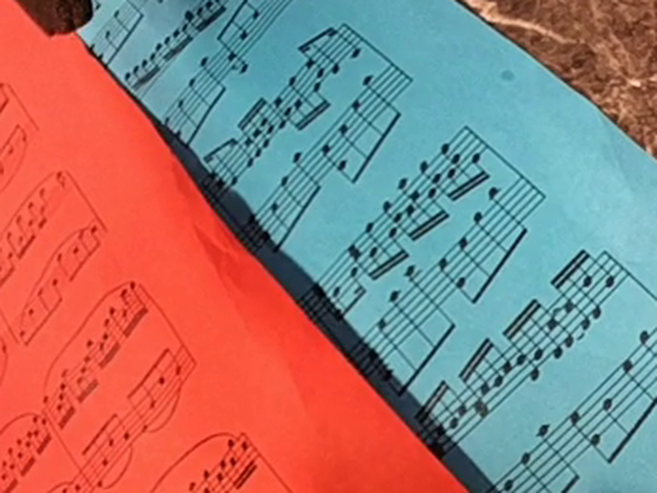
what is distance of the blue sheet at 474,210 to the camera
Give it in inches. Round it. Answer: The camera sees the blue sheet at 474,210 at a depth of 5 in.
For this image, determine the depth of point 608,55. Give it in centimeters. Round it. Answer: Point 608,55 is at a depth of 12 cm.
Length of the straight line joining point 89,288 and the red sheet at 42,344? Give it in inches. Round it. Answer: The distance from point 89,288 to the red sheet at 42,344 is 1 in.
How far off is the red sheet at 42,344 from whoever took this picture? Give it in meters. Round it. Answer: The depth of the red sheet at 42,344 is 0.16 m.
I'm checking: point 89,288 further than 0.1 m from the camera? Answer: yes
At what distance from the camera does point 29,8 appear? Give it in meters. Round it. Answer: From where the picture was taken, point 29,8 is about 0.14 m away.
